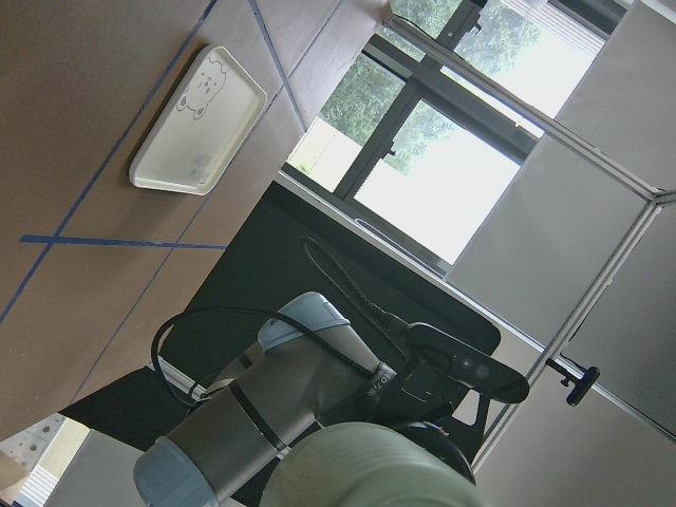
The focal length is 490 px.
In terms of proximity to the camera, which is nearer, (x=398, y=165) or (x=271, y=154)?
(x=271, y=154)

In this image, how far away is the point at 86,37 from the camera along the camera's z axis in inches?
17.37

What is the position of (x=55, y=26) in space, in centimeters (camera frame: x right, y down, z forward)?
(-23.5, -19.0, 40.5)

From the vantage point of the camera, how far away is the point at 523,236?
8.393 feet

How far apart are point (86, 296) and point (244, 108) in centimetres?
41.1

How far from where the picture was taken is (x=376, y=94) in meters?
2.802

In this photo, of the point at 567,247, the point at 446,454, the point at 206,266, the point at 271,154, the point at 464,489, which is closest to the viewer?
the point at 464,489

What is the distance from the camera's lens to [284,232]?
2.168 meters

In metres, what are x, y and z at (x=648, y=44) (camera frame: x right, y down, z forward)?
(1.572, -1.075, 2.480)

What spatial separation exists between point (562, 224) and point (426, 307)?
2.946 ft

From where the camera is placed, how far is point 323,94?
1.310 m

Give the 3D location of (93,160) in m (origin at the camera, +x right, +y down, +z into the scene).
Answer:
(-0.283, -0.111, 0.566)

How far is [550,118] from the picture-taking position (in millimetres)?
1326

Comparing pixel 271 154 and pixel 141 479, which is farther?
pixel 271 154

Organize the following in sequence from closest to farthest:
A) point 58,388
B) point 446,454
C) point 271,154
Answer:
1. point 446,454
2. point 58,388
3. point 271,154

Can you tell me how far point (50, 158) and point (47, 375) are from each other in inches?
18.76

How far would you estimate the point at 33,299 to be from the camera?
0.633 metres

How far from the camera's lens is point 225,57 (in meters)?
0.689

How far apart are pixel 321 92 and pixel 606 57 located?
6.446ft

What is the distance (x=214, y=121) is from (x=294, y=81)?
11.54 inches

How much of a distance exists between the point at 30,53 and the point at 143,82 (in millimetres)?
170

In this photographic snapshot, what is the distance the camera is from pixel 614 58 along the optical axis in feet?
8.213
